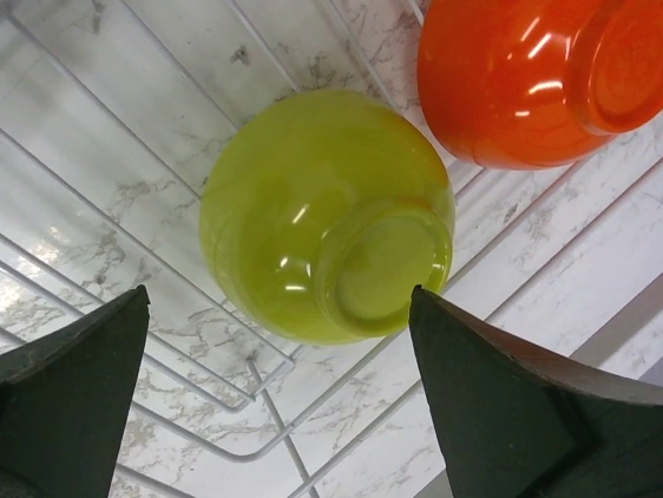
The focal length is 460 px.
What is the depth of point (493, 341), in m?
0.099
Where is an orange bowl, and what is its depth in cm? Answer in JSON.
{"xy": [533, 59], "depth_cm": 16.6}
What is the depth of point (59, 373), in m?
0.091
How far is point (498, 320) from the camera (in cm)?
32.3
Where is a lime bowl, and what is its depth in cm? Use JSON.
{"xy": [327, 218], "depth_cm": 15.4}
